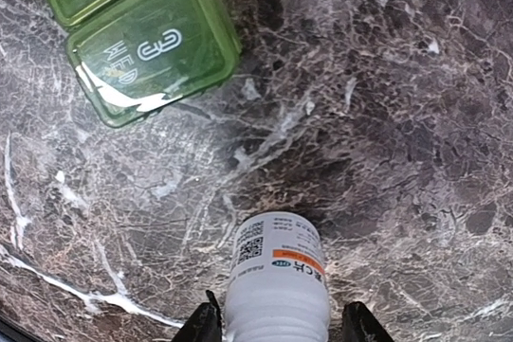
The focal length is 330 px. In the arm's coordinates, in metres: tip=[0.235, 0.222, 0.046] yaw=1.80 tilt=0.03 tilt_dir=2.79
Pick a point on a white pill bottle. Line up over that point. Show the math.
White pill bottle: at (277, 298)
Spot straight below the gripper: (280, 248)
Gap right in the image ≈ -0.001 m
Gap up in the image ≈ 0.015 m (measured parallel to the ground, though from here the point appears below the landing spot)
Image right, in the arm's axes = (cos(yaw), sin(yaw)) = (cos(1.80), sin(1.80)) = (-0.227, 0.974)
Image up, in the arm's axes = (-sin(yaw), cos(yaw)) = (-0.974, -0.227)
Move = gap right * image right + gap up * image up = -0.001 * (-0.227, 0.974) + 0.015 * (-0.974, -0.227) = (-0.014, -0.004) m
Target = tip + move = (0.235, 0.222) + (-0.014, -0.004) = (0.221, 0.218) m
Distance to move = sqrt((-0.014)^2 + (-0.004)^2) = 0.015 m
Lined up already (within 0.02 m)? 0.015 < 0.02, so yes
